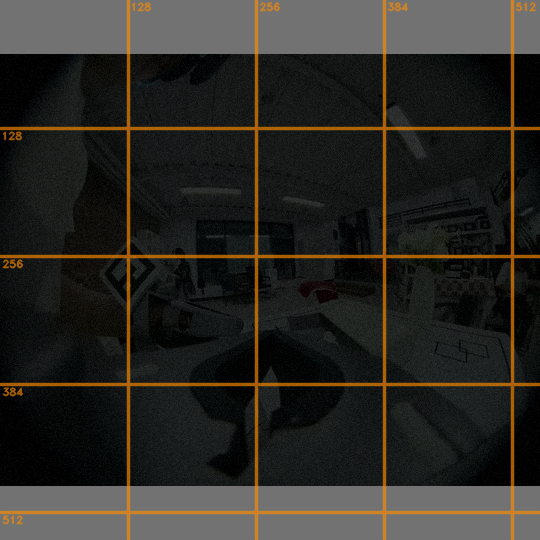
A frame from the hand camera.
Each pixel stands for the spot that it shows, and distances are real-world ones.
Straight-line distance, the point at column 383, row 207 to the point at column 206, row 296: 20.4 feet.
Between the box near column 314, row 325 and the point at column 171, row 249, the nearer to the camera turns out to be the box near column 314, row 325.
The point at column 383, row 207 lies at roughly 10.4 feet from the camera.
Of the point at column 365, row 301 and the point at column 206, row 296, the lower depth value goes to the point at column 365, row 301.
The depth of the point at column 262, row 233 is 13.4 feet.
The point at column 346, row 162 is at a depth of 5.5 feet.
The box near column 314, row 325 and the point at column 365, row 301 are 9.3 feet apart.
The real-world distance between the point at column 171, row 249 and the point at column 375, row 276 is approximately 20.2 feet.
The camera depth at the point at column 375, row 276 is 11.2 feet.
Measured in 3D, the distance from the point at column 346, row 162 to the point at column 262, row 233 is 9.8 feet.
